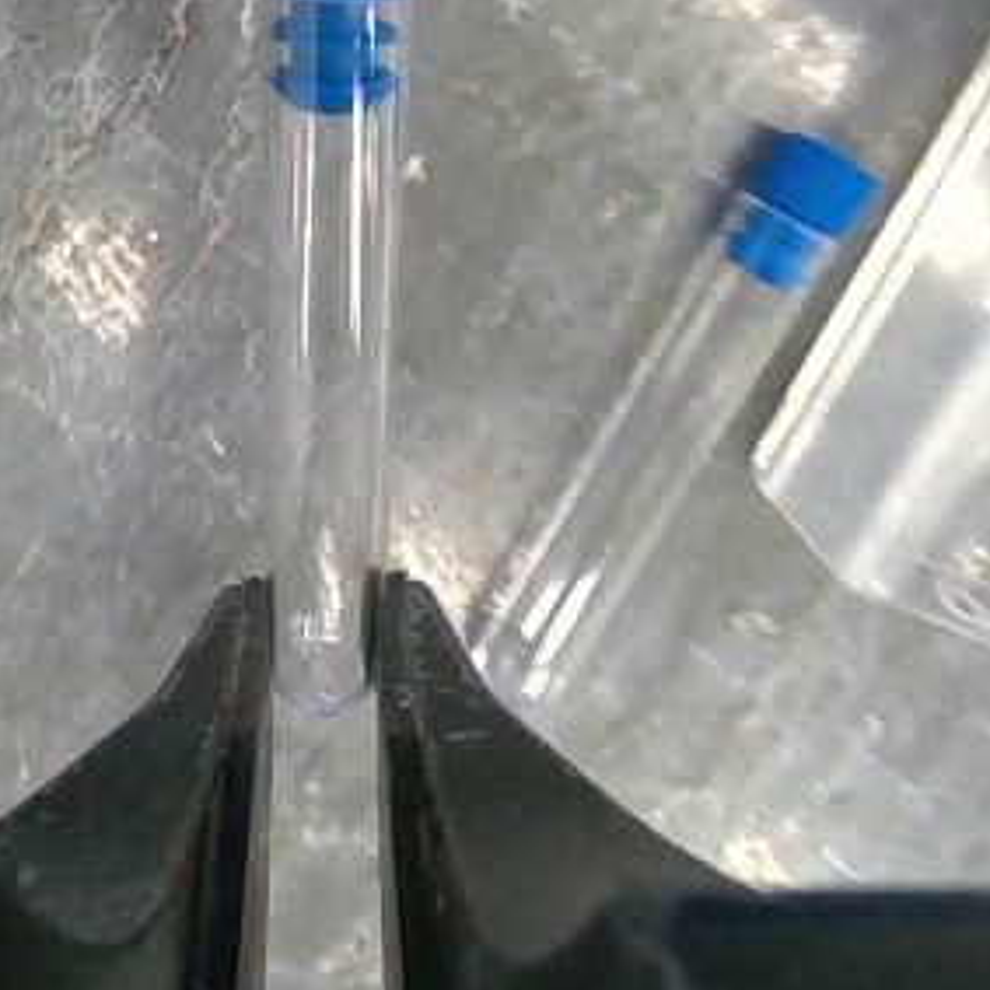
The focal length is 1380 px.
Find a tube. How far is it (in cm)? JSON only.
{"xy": [739, 299], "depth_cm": 17.9}
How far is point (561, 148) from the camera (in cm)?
17.1
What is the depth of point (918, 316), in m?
0.179
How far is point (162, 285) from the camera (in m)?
0.175
